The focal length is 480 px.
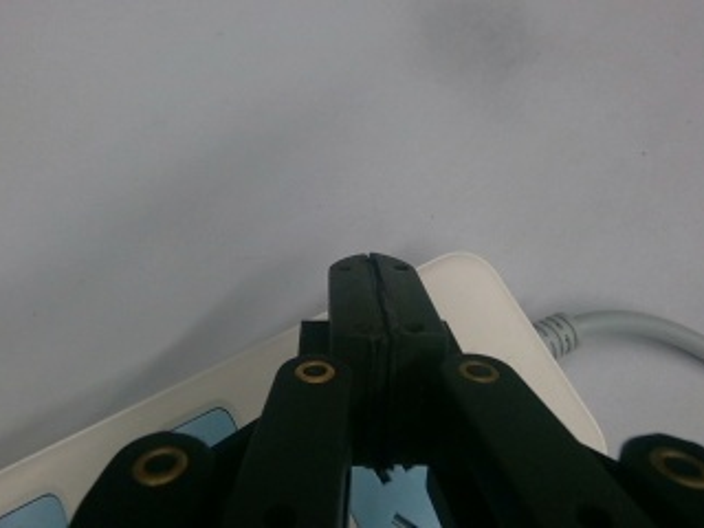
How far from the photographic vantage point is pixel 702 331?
174mm

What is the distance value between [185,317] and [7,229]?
0.070 meters

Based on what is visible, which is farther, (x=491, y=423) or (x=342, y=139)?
(x=342, y=139)

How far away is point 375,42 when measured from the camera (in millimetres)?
203

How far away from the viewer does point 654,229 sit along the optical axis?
0.187 metres

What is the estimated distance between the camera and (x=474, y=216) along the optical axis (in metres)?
0.179

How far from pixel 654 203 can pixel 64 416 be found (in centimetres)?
22.1

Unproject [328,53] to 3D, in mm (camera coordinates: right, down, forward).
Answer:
(-10, -87, 198)

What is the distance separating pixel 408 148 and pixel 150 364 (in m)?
0.121

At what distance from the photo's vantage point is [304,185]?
175mm

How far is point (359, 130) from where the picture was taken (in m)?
0.186

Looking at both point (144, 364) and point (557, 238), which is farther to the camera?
point (557, 238)

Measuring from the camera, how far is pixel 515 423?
0.062 m

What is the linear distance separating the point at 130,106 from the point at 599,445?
0.189 metres

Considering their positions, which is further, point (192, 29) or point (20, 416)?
point (192, 29)

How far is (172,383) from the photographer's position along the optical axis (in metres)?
0.145

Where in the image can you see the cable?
(652, 331)

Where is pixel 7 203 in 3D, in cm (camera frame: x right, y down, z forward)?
(-12.0, -2.1, 15.8)
